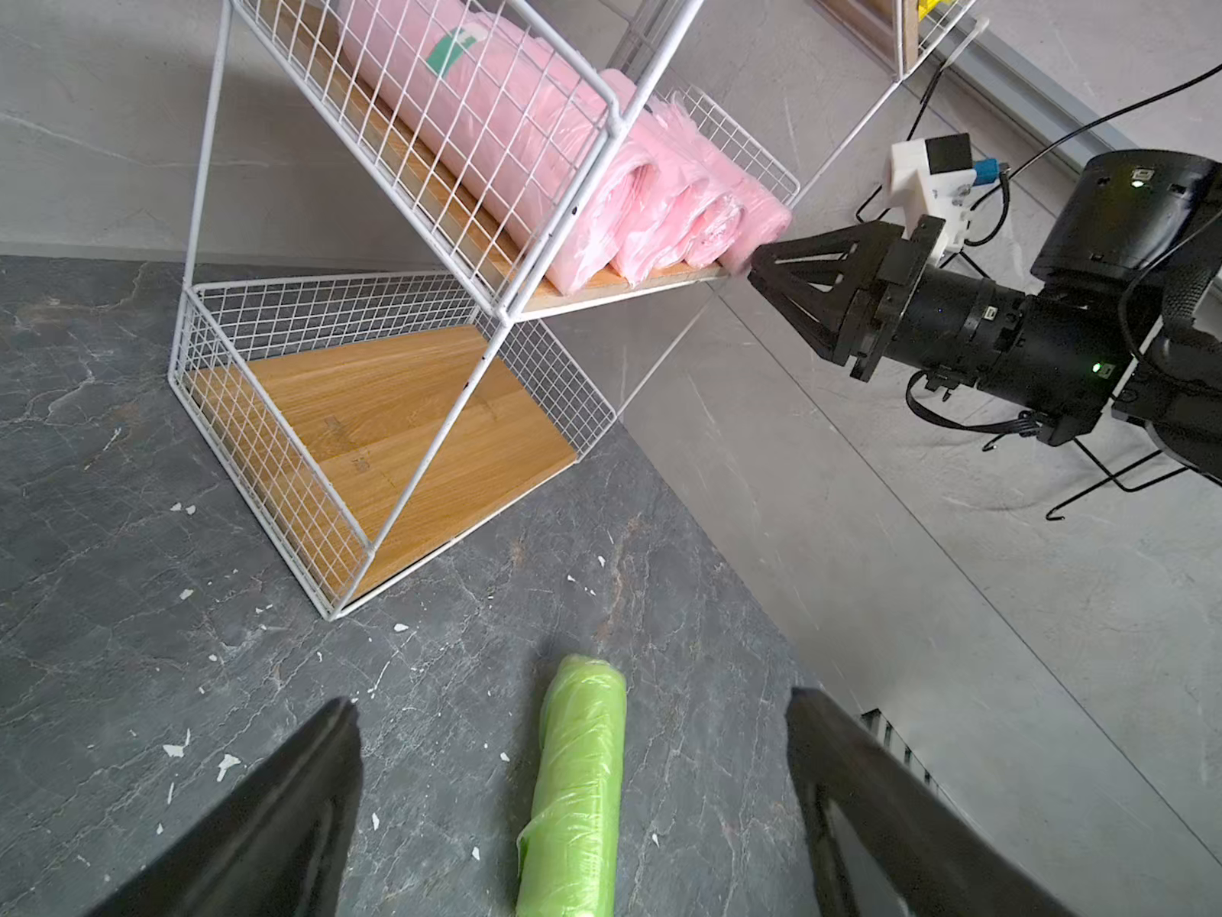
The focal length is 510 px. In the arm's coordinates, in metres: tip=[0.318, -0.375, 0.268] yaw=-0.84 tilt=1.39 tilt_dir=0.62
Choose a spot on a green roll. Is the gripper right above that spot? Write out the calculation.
Green roll: at (571, 835)
Where the gripper would land: below the picture
Gap right in the picture ≈ 0.128 m
Gap up in the picture ≈ 0.049 m
Picture right, in the arm's axes = (cos(yaw), sin(yaw)) = (cos(-0.84), sin(-0.84)) = (0.667, -0.745)
Picture up, in the arm's axes = (-sin(yaw), cos(yaw)) = (0.745, 0.667)
Move = gap right · picture right + gap up · picture up = 0.128 · (0.667, -0.745) + 0.049 · (0.745, 0.667) = (0.122, -0.063) m
Goal = tip + move = (0.318, -0.375) + (0.122, -0.063) = (0.440, -0.438) m
Distance to move = √(0.122² + (-0.063)²) = 0.137 m
Lined up (within 0.02 m)? 0.137 ≥ 0.02, so no
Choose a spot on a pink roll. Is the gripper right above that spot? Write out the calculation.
Pink roll: at (480, 87)
Where the gripper would land: below the picture
Gap right in the picture ≈ -0.071 m
Gap up in the picture ≈ 0.179 m
Picture right, in the arm's axes = (cos(yaw), sin(yaw)) = (cos(-0.84), sin(-0.84)) = (0.667, -0.745)
Picture up, in the arm's axes = (-sin(yaw), cos(yaw)) = (0.745, 0.667)
Move = gap right · picture right + gap up · picture up = -0.071 · (0.667, -0.745) + 0.179 · (0.745, 0.667) = (0.086, 0.172) m
Goal = tip + move = (0.318, -0.375) + (0.086, 0.172) = (0.404, -0.203) m
Distance to move = √(0.086² + 0.172²) = 0.192 m
Lined up (within 0.02 m)? 0.192 ≥ 0.02, so no
